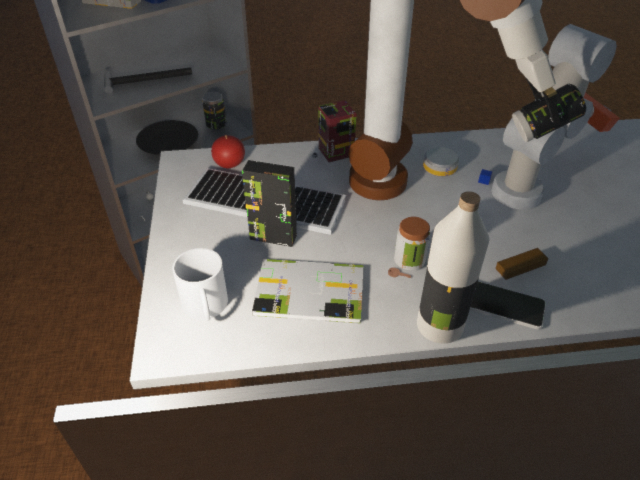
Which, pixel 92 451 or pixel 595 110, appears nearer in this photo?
pixel 92 451

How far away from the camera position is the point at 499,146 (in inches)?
59.23

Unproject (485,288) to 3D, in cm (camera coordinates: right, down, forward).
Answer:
(32.9, 9.6, 113.6)

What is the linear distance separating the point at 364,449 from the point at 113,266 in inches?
75.90

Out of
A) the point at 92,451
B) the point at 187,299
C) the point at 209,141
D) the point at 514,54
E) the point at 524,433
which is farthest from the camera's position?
the point at 209,141

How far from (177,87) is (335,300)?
1.165m

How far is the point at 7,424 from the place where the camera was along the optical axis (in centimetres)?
194.9

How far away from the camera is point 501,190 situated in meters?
1.318

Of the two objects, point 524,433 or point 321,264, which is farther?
point 321,264

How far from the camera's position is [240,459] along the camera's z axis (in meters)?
0.798

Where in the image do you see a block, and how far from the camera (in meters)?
(521, 263), 1.169 meters

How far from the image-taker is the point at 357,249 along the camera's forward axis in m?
1.227

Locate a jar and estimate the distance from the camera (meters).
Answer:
[412,243], 1.124 meters

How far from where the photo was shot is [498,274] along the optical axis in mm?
1175

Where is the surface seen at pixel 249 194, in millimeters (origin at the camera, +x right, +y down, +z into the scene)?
(-143, -92, 1156)

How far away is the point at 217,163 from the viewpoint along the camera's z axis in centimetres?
140.6

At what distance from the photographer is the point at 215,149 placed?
54.62 inches

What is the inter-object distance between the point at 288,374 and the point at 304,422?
54.01 inches

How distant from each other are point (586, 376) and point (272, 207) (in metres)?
0.656
